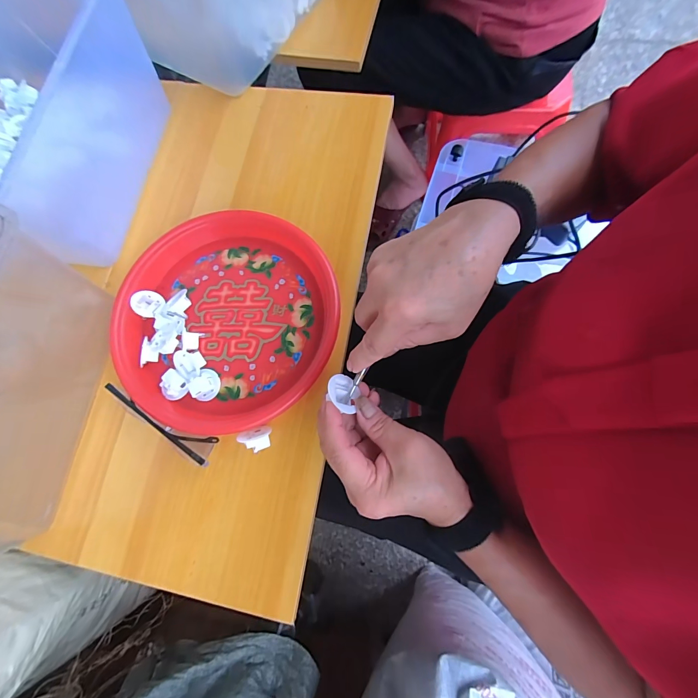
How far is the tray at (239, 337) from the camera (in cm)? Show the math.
Edges: (110, 323), (339, 323)
Actual span ≈ 24.5 cm
Span in the image = 339 - 110 = 229 px
Focal length ≈ 340 px
Depth = focal length × actual span / span in the image = 340 × 24.5 / 229 = 36.4 cm
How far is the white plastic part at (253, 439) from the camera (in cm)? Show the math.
Edges: (236, 440), (271, 429)
Actual span ≈ 3.6 cm
Span in the image = √((271 - 236)² + (440 - 429)²) = 37 px
Depth = focal length × actual span / span in the image = 340 × 3.6 / 37 = 33.1 cm
